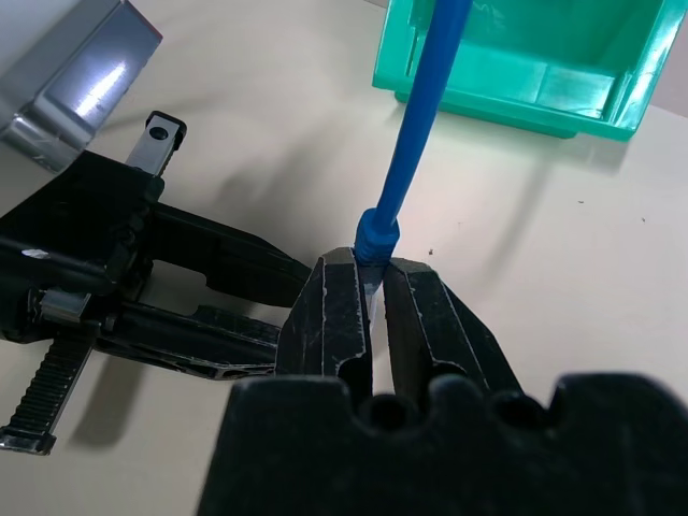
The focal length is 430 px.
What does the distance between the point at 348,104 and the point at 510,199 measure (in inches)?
3.74

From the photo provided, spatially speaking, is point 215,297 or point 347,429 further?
point 215,297

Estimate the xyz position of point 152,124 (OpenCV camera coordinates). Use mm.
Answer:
(-64, -46, 146)

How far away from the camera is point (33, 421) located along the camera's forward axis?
0.372ft

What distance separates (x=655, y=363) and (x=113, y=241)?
0.195 m

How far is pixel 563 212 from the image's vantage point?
0.200 m

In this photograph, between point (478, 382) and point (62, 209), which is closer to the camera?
point (478, 382)

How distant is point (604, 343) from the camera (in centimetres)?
16.7

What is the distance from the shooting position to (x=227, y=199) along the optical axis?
189 millimetres

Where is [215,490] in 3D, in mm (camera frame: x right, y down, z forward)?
(-14, 26, 47)

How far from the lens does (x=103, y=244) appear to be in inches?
4.32

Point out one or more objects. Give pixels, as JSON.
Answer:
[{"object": "blue cable", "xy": [420, 119]}]

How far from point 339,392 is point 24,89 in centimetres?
6.5

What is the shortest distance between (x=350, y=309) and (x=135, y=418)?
4.20 inches

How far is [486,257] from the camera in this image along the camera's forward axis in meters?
0.183

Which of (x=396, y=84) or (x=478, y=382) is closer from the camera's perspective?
(x=478, y=382)

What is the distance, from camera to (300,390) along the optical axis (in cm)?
6.2

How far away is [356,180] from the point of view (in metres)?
0.202
